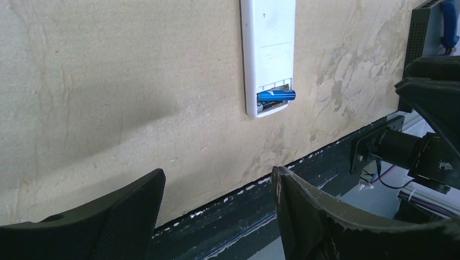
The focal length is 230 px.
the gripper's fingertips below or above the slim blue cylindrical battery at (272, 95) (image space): below
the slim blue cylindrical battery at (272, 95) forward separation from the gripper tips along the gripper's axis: 9.6 cm
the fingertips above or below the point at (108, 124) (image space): below
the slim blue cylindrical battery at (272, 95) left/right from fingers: 4.6 cm to the right
